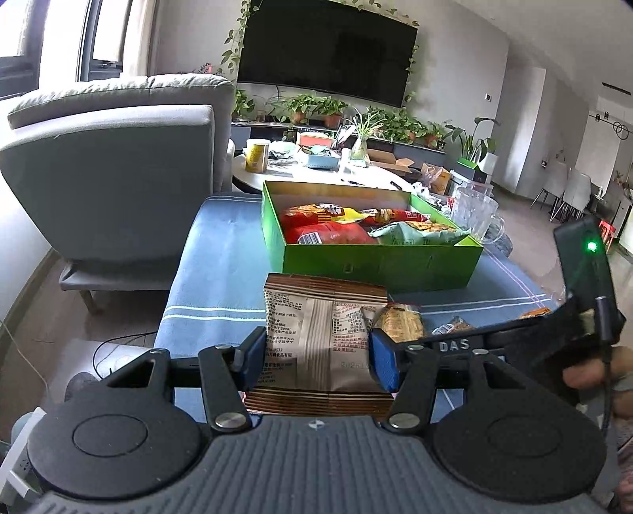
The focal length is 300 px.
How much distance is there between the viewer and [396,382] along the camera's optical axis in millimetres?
97

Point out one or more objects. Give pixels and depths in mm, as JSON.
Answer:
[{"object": "green box", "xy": [376, 262], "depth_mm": 321}, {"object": "grey armchair", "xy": [118, 178], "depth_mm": 500}, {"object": "cluttered white table", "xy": [316, 174], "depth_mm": 1093}, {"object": "brown snack packet", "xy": [320, 327], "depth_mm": 137}]

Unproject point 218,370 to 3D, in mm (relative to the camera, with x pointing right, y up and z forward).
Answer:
(-30, -33, 85)

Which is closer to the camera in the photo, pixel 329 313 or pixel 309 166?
pixel 329 313

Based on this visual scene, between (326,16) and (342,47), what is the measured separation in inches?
13.34

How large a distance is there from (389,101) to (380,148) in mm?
527

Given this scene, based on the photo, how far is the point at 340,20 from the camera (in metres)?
1.94

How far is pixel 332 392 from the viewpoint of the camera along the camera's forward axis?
123 millimetres

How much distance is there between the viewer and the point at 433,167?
262.3 cm

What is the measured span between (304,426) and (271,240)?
309 mm

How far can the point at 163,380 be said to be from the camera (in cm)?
7.4

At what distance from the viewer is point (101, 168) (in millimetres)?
464

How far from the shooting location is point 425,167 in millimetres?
2675

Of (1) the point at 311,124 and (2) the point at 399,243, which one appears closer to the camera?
(2) the point at 399,243

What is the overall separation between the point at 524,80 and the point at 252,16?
369.7 cm

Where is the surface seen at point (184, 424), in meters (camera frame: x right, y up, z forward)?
(-0.029, -0.036, 0.054)

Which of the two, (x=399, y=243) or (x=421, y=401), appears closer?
(x=421, y=401)

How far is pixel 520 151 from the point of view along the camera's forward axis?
11.052ft
